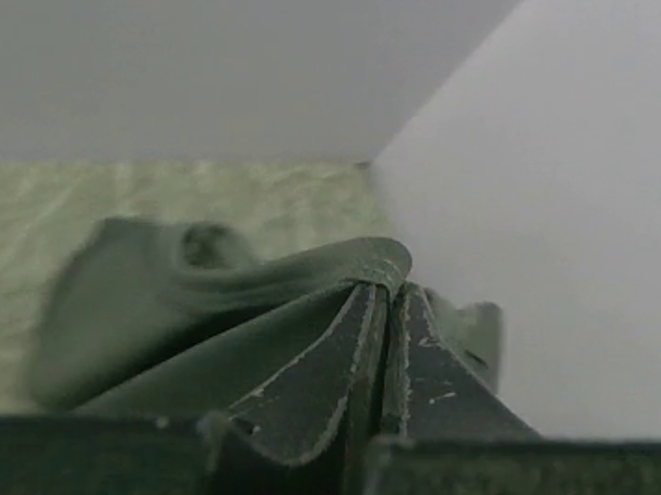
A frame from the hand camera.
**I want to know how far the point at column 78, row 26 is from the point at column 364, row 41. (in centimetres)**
28.9 cm

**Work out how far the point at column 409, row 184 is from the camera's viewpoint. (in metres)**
0.959 m

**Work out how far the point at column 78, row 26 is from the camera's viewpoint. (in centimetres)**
59.7 cm

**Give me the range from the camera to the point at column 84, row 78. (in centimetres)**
65.4 cm

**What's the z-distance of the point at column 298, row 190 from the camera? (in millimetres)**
895 mm

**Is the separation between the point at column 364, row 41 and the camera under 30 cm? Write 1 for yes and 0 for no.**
0

